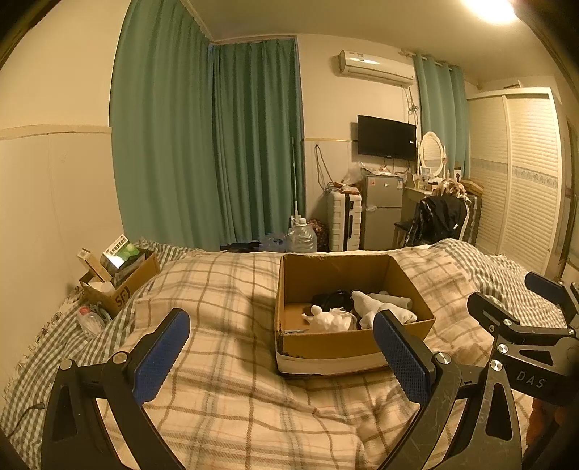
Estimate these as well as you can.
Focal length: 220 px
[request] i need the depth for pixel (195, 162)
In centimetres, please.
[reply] roughly 158.9 centimetres
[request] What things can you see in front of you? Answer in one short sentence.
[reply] I can see a bed with plaid bedding, cardboard boxes holding various items, green curtains, a suitcase, a small fridge, a TV, an oval mirror, an air conditioner, a wardrobe and black gripper arms.
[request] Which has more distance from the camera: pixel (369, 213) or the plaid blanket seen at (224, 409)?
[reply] pixel (369, 213)
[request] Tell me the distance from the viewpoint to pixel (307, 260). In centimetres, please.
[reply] roughly 40.3 centimetres
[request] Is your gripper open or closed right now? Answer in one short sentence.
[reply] The gripper is open, with its fingers spread apart.
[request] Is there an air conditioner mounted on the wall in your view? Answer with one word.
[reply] Yes
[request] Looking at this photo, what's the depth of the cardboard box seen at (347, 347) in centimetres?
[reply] roughly 24.5 centimetres
